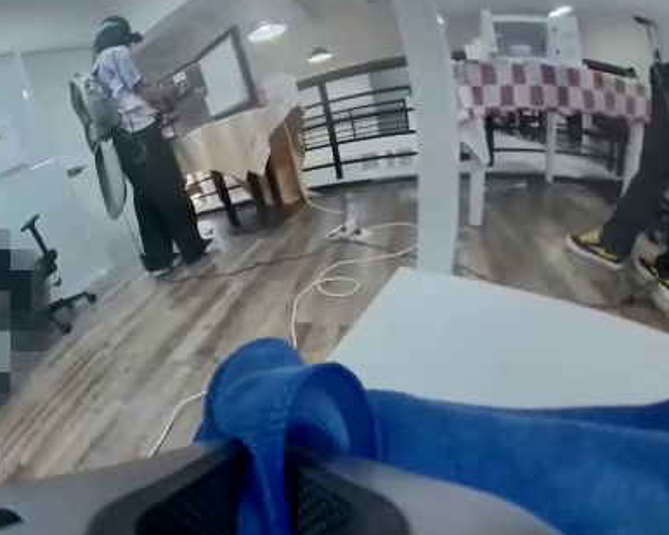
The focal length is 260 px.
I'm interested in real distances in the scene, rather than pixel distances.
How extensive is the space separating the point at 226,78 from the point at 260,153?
0.488 metres

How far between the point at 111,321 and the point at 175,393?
2.839 ft

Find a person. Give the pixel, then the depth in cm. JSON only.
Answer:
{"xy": [136, 144], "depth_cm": 112.6}

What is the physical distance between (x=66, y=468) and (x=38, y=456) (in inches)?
7.96

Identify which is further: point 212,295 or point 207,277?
point 207,277

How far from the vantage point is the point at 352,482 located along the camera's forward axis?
0.062 m

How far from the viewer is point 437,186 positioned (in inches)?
7.40

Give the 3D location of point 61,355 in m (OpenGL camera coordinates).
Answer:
(-1.425, -0.434, -0.846)

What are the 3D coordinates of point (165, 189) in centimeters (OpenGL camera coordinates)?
(-94.2, 48.9, -129.4)

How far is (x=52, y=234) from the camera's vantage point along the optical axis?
136.4cm

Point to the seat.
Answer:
(569, 350)

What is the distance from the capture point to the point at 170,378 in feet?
2.266

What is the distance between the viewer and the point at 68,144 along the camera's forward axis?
58.52 inches

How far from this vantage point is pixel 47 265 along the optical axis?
40.93 inches

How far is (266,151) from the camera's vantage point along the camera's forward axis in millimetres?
1406

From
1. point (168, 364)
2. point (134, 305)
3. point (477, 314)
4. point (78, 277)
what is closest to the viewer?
point (477, 314)

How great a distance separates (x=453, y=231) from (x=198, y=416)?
0.715 meters

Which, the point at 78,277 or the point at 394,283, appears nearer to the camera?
the point at 394,283

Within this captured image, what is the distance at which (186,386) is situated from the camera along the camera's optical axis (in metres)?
0.656

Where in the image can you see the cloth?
(536, 454)
